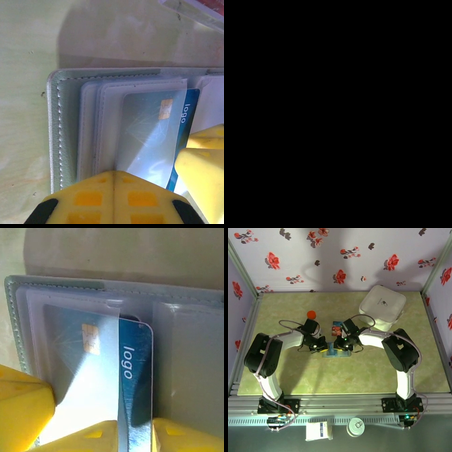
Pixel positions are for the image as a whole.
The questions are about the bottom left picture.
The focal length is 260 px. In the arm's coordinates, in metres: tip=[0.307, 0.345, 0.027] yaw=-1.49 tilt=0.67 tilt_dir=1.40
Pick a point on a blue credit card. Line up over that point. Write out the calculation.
Blue credit card: pixel (136, 362)
Going straight down, the gripper lands at: (137, 429)
Error right in the picture ≈ 0.000 m
Error up in the picture ≈ 0.026 m
Picture right, in the arm's axes = (cos(yaw), sin(yaw)) = (cos(-1.49), sin(-1.49)) = (0.081, -0.997)
Picture up, in the arm's axes = (-sin(yaw), cos(yaw)) = (0.997, 0.081)
Move = error right × picture right + error up × picture up = 0.000 × (0.081, -0.997) + 0.026 × (0.997, 0.081) = (0.026, 0.002) m
New position = tip + move = (0.307, 0.345) + (0.026, 0.002) = (0.333, 0.347) m
Length of the move = √(0.026² + 0.002²) = 0.026 m
Lined up before the move (within 0.02 m)? 0.026 ≥ 0.02, so no
